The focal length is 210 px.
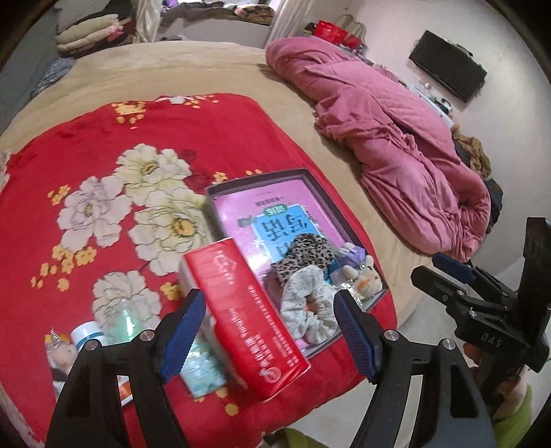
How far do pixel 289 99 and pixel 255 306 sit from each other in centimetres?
80.6

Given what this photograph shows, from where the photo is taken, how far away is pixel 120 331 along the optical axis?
0.18 meters

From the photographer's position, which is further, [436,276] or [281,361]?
[281,361]

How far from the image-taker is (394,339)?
6.9cm

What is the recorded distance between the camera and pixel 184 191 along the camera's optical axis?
1.157ft

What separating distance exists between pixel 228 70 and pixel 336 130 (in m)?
0.61

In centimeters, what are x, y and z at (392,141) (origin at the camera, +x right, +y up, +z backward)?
(33.7, 26.2, -48.4)

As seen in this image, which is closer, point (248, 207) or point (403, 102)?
point (248, 207)

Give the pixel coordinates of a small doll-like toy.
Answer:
[62, 355]

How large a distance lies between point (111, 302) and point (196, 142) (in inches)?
14.23

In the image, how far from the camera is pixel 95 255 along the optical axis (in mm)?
240

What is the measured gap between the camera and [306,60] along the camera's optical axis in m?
0.70

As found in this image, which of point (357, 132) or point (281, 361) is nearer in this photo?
point (281, 361)

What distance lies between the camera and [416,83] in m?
1.38

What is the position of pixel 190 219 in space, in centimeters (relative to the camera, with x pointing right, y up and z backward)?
(-13.2, 2.6, -32.7)

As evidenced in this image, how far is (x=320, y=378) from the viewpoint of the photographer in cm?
26.0

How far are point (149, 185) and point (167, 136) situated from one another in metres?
0.15

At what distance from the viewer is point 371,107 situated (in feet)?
1.94
